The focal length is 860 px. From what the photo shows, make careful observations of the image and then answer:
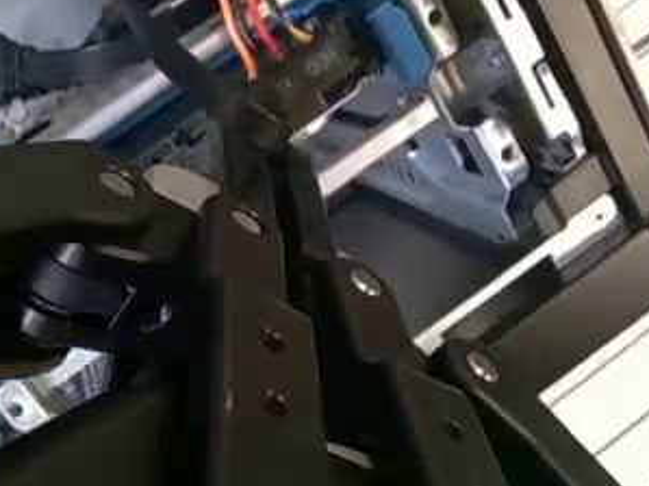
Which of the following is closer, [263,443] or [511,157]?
[263,443]

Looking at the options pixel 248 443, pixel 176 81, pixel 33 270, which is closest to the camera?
pixel 248 443

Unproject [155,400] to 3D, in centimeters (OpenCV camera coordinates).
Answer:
(-1.7, 1.6, 8.7)

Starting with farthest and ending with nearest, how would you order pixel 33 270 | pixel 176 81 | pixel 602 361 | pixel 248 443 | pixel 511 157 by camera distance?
pixel 602 361
pixel 511 157
pixel 176 81
pixel 33 270
pixel 248 443

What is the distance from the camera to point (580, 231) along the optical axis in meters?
0.203

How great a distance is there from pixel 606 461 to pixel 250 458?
411 millimetres

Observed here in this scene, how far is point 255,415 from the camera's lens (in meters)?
0.080

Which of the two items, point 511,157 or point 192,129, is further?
point 511,157

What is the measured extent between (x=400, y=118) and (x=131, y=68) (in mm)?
77

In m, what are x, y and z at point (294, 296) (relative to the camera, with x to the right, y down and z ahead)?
(-0.005, 0.007, 0.122)

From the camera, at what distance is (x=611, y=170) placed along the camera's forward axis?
7.86 inches

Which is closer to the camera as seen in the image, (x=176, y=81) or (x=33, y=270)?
(x=33, y=270)

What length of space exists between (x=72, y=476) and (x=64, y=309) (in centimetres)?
3.7

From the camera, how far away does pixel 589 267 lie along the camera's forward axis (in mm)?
201

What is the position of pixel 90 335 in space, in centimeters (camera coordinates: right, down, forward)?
(-3.0, 1.2, 10.9)

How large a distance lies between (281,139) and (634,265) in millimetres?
94

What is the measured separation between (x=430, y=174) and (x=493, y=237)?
0.087 ft

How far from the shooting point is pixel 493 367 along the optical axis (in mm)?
121

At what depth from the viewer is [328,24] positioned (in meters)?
0.186

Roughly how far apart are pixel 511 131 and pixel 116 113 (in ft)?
0.293

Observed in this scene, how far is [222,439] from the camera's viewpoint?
75 mm

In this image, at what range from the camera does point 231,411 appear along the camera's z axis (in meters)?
0.078

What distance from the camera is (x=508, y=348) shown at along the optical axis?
0.197 metres
